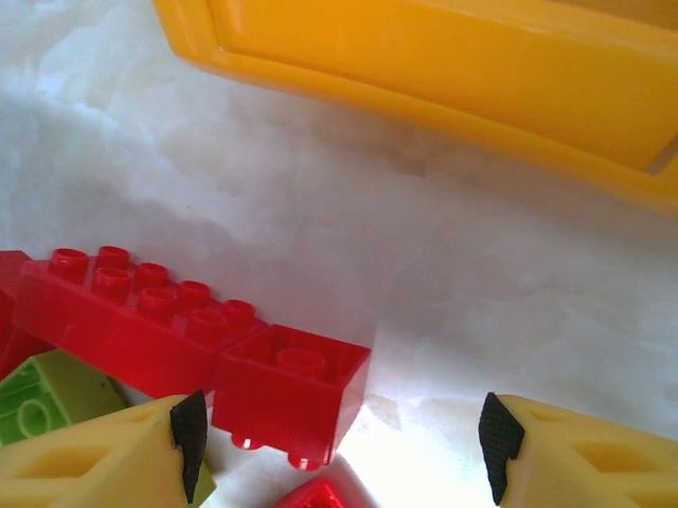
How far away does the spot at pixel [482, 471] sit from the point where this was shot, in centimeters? 11.5 centimeters.
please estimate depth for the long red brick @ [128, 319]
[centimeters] I'd estimate 10.6 centimeters.
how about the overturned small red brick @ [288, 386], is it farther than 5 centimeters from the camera yes
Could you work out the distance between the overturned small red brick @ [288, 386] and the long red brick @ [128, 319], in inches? Best guess: 1.8 inches.
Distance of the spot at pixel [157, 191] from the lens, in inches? Roughly 5.4 inches from the viewpoint.
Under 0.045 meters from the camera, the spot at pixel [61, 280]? no
